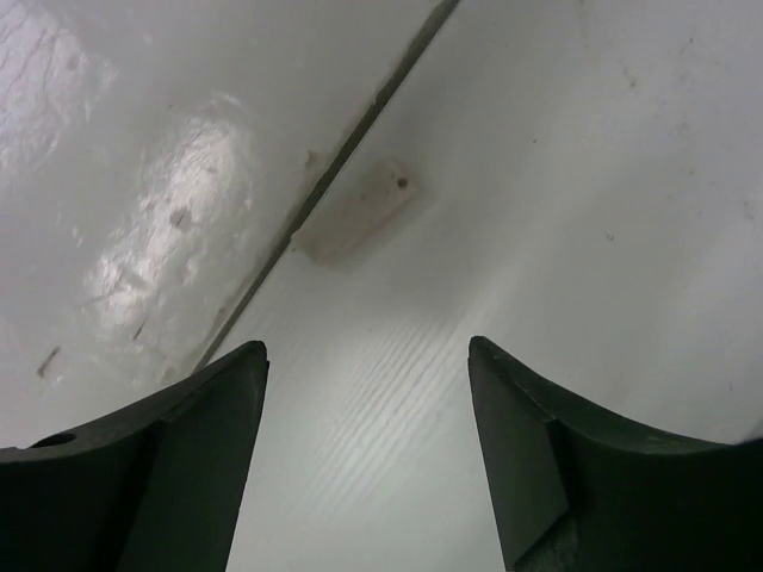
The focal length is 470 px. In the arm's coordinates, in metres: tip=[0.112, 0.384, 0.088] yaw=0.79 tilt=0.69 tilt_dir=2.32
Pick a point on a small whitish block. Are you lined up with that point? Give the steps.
Small whitish block: pixel (337, 227)
Spot straight below the gripper: (367, 304)
Error right in the image: about -0.013 m
Error up in the image: about 0.035 m
Image right, in the arm's axes = (cos(yaw), sin(yaw)) = (cos(0.79), sin(0.79)) = (0.704, 0.710)
Image up, in the arm's axes = (-sin(yaw), cos(yaw)) = (-0.710, 0.704)
Move = error right * image right + error up * image up = -0.013 * (0.704, 0.710) + 0.035 * (-0.710, 0.704) = (-0.034, 0.015) m
Target = tip + move = (0.112, 0.384) + (-0.034, 0.015) = (0.078, 0.399) m
Length of the move = sqrt((-0.034)^2 + 0.015^2) = 0.037 m
Lined up (within 0.02 m)? 0.037 >= 0.02, so no
